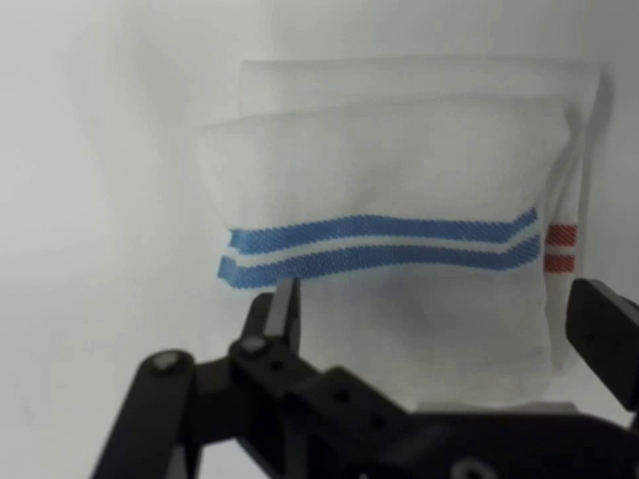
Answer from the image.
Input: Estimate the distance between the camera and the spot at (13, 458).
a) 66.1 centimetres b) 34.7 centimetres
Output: b
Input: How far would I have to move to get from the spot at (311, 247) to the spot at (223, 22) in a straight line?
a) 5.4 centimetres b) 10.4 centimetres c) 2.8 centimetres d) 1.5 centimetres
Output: b
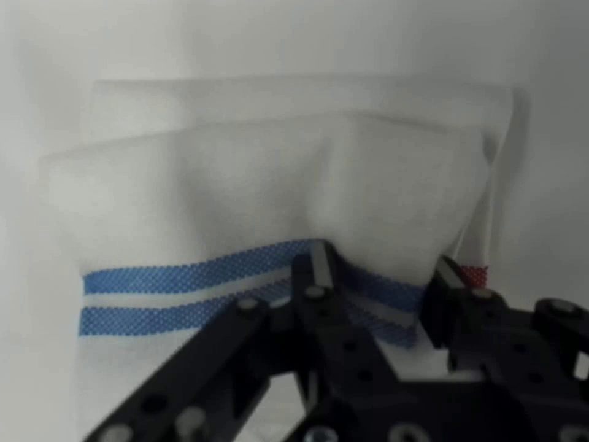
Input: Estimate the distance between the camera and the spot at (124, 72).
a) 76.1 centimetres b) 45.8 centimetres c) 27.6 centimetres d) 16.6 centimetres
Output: d
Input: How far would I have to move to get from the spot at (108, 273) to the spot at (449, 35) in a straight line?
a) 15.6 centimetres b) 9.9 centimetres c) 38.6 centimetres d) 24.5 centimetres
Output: a
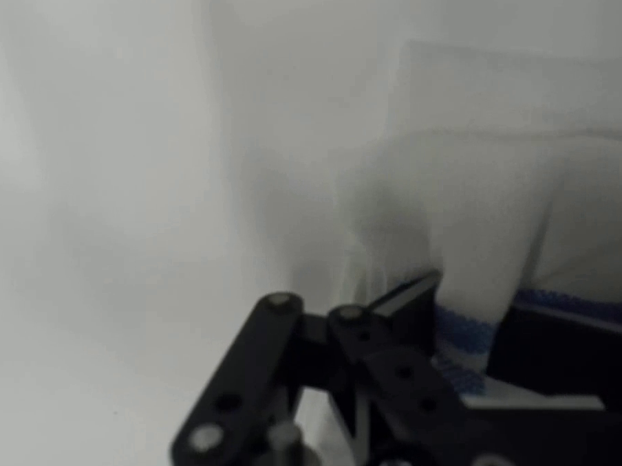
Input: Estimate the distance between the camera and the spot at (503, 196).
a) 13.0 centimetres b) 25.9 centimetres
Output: a
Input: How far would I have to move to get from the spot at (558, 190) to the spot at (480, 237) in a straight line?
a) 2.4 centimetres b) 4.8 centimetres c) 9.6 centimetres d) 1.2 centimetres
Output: a
